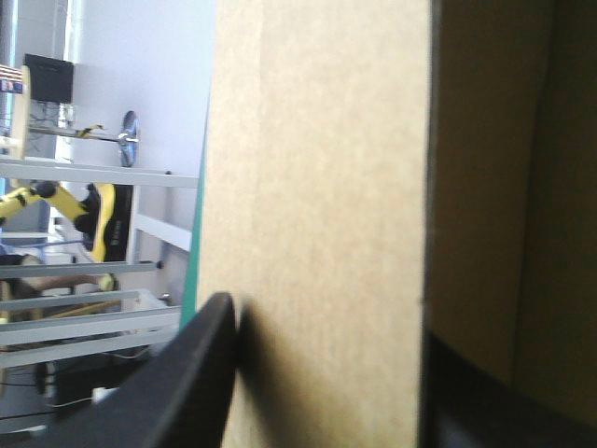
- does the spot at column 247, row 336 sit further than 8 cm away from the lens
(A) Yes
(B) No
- A
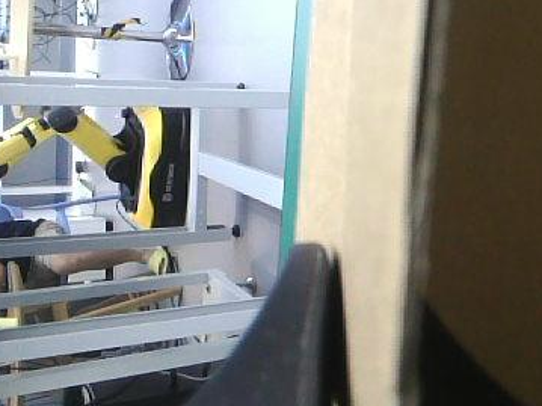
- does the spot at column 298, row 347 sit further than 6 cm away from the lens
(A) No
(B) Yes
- B
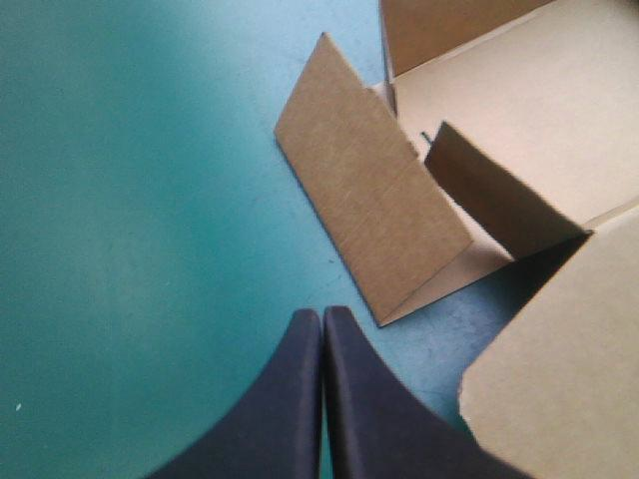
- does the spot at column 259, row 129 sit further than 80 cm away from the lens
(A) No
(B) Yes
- A
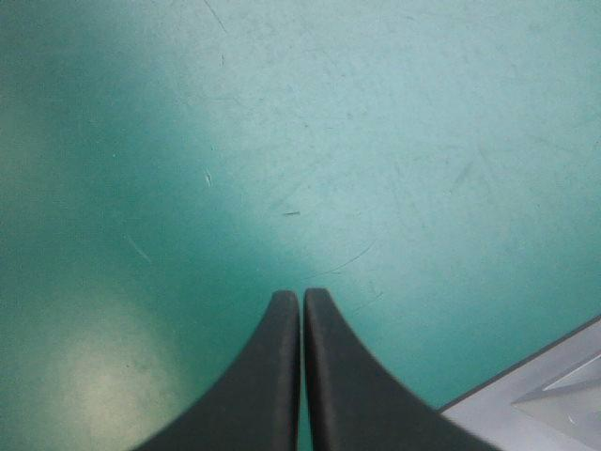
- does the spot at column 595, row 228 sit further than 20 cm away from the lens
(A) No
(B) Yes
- B
